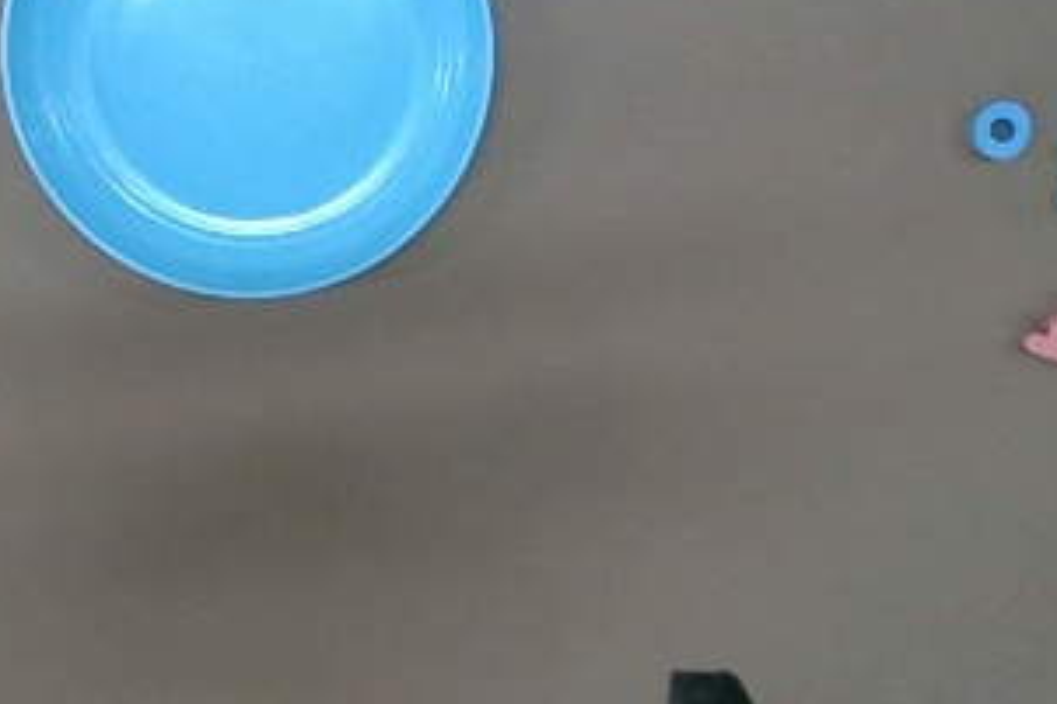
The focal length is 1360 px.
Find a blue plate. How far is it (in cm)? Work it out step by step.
Pixel: (250, 26)
Edge pixels: (1, 50), (491, 50)
Size in pixels = 491 - 1 = 490 px
True size ≈ 19.7 cm
Depth = focal length × true size / size in pixels = 1360 × 19.7 / 490 = 54.7 cm
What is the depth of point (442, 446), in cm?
59.5
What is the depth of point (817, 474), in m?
0.60
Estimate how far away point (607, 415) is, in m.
0.59
